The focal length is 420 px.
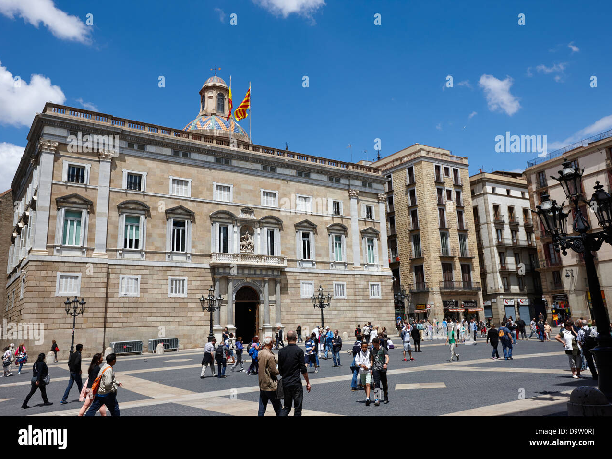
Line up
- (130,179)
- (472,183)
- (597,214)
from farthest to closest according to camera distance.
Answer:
(472,183) > (130,179) > (597,214)

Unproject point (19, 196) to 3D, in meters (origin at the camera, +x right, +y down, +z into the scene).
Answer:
(-26.04, -2.99, 38.39)

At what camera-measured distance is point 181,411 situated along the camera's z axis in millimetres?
10283

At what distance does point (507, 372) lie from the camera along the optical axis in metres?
14.9

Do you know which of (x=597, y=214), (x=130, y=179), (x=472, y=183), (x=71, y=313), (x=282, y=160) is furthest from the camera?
(x=472, y=183)

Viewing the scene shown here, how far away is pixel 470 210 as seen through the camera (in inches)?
2030

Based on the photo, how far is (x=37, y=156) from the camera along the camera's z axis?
96.2ft

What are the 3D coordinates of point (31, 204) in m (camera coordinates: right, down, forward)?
(-19.44, -1.75, 29.87)

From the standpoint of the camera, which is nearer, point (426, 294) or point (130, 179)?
point (130, 179)

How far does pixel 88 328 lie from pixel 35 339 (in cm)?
291

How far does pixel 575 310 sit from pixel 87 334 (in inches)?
1788

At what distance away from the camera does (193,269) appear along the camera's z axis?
32.1 metres

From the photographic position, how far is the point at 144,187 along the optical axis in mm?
31507

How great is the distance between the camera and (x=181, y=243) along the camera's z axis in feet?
106

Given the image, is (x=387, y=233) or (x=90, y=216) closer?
(x=90, y=216)

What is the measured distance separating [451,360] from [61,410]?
635 inches

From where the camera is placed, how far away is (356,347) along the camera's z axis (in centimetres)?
1317

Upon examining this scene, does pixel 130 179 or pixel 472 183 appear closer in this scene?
pixel 130 179

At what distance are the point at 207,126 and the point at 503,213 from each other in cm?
4086

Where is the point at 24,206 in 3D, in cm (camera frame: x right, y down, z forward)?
(-2287, -189, 3430)

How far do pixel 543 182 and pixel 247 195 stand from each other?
3495 centimetres

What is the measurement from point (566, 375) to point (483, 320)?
1485 inches

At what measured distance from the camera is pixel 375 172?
1719 inches
